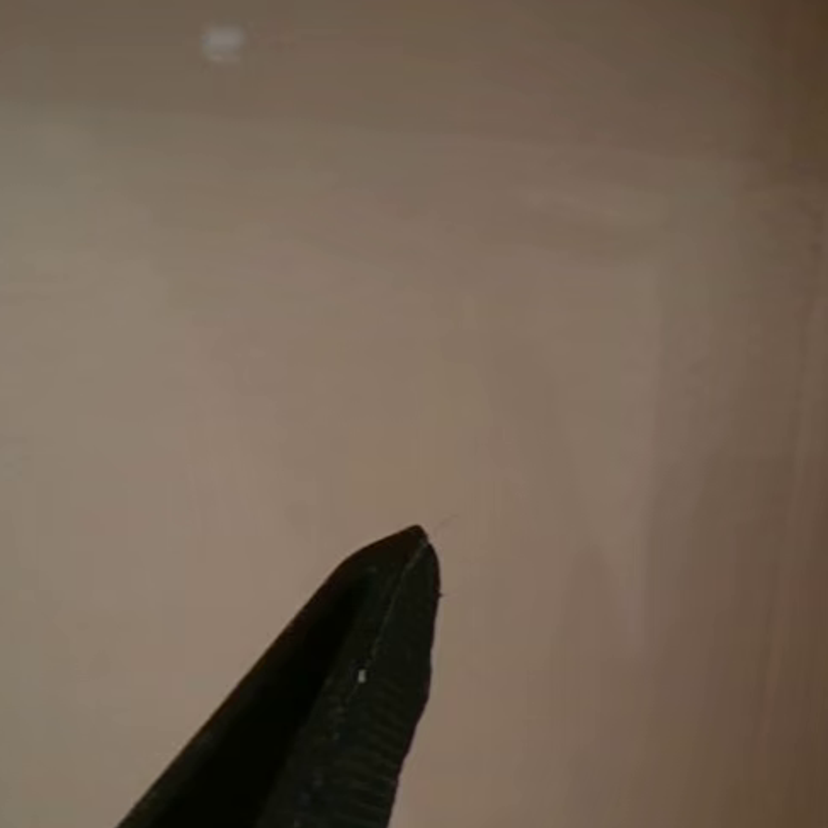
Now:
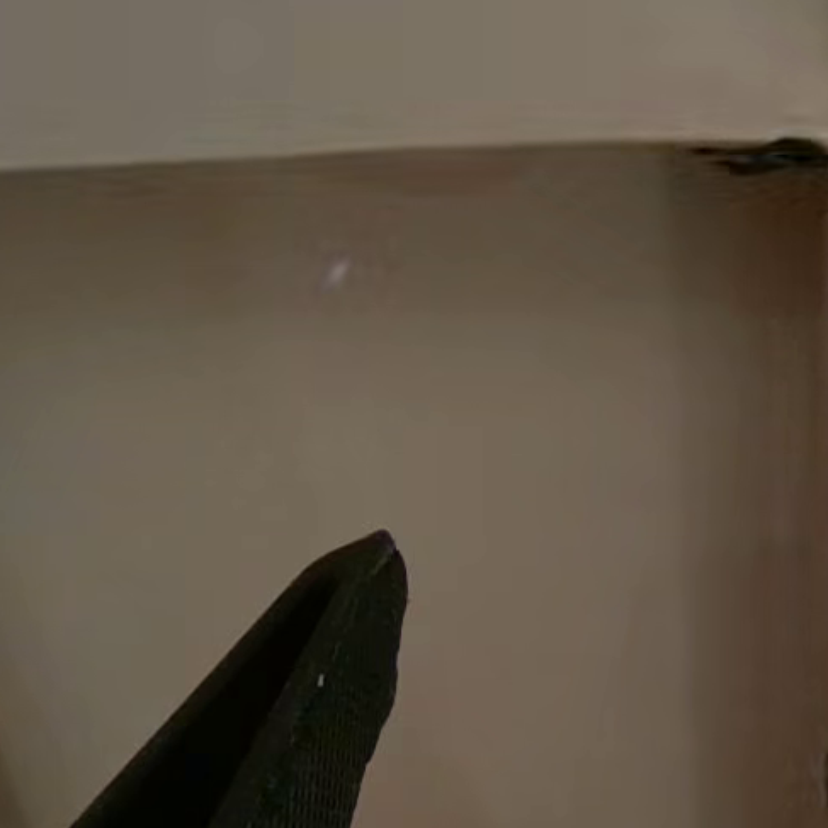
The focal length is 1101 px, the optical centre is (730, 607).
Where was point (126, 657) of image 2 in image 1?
[292, 499]
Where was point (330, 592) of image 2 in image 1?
on the gripper
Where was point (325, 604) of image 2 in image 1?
on the gripper
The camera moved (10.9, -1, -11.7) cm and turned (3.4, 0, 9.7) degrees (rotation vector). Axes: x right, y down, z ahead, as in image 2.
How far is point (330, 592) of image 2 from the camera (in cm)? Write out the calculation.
Match in image 1: it moves with the camera, so can't triangulate
Estimated depth: about 10.9 cm
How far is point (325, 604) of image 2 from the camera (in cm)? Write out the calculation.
Match in image 1: it moves with the camera, so can't triangulate
Estimated depth: about 10.8 cm
